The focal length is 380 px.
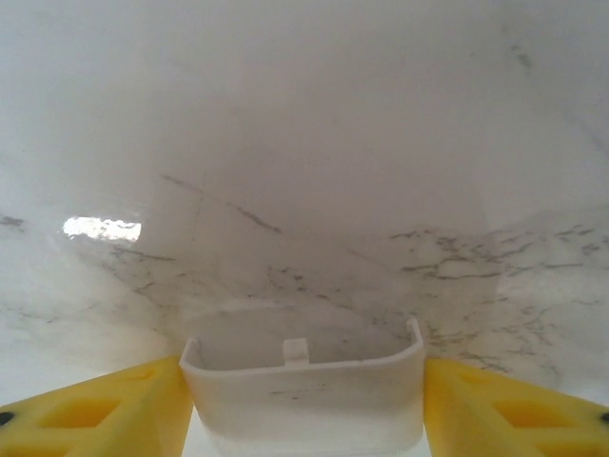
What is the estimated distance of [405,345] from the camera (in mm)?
89

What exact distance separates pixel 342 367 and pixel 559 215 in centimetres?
5.3

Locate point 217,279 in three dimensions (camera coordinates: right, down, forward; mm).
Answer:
(-19, 11, 83)

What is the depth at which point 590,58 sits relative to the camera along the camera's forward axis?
0.201ft

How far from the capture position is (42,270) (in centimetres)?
8.4

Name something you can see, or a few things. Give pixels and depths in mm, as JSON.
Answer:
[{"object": "thin curved white cover", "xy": [303, 389], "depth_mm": 80}]

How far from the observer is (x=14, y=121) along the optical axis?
0.069 m

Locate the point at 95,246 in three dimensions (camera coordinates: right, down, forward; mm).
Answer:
(-45, 3, 80)

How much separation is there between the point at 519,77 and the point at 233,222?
0.058 m

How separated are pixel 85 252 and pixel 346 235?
0.186ft

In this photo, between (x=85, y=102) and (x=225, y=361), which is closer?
(x=85, y=102)

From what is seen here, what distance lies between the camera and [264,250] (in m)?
0.079

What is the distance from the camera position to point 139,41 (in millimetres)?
63

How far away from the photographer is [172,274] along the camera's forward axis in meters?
0.083

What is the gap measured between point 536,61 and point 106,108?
0.075 m

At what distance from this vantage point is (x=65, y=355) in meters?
0.095

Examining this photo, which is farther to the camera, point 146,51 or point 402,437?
point 402,437
